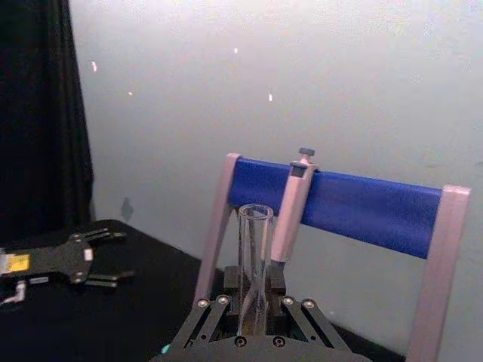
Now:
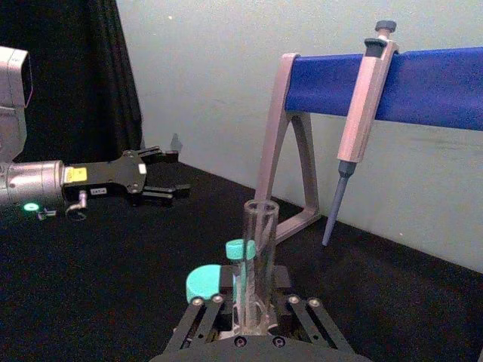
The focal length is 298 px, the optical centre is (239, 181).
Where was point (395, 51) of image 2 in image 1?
[315, 170]
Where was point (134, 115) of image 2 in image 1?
[86, 176]
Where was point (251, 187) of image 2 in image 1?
[198, 258]
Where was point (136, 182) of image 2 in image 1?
[80, 270]
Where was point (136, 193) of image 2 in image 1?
[80, 283]
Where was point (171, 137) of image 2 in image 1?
[122, 201]
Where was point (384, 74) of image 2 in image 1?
[306, 189]
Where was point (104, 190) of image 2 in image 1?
[45, 279]
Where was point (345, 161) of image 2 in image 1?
[276, 261]
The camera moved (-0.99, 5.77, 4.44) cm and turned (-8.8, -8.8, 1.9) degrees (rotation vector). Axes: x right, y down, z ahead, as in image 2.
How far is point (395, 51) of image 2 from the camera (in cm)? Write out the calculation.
Match in image 1: (315, 170)
Lens distortion: small
Without the rotation = (315, 170) rotated by (8.8, 8.8, -1.9) degrees = (367, 118)
Shift in y = 118 - 51 = 67 px
Pixels from centre = 118 - 181 = -63 px
Depth = (focal length * move down - pixels from centre * move ahead) / shift = (298 * 5.77 - (-63) * 4.44) / 67 = (1719.46 - (-279.72)) / 67 = 1999.18 / 67 = 29.8 cm
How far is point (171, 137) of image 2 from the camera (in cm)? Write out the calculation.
Match in image 1: (122, 201)
Lens distortion: small
Without the rotation = (122, 201) rotated by (8.8, 8.8, -1.9) degrees = (172, 158)
Shift in y = 158 - 137 = 21 px
Pixels from centre = 158 - 181 = -23 px
Depth = (focal length * move down - pixels from centre * move ahead) / shift = (298 * 5.77 - (-23) * 4.44) / 21 = (1719.46 - (-102.12)) / 21 = 1821.58 / 21 = 86.7 cm
